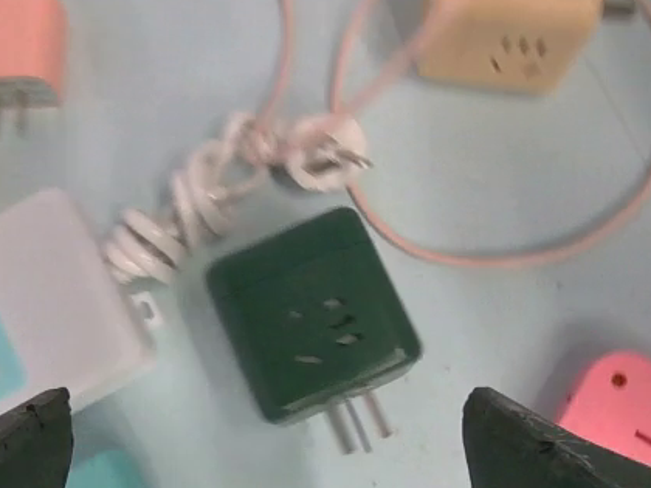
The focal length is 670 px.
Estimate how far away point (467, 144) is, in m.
0.278
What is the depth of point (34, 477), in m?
0.126
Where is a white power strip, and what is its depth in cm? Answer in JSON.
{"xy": [0, 323], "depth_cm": 24.8}
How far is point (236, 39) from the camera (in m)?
0.295
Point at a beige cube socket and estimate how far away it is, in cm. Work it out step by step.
Location: (512, 41)
Opposite edges: (428, 7), (596, 26)
Size in the image = √((596 - 428)² + (26 - 7)²) = 169 px
Physical size ≈ 5.8 cm
Distance from the camera = focal length × physical size / size in the image = 670 × 5.8 / 169 = 23.0 cm
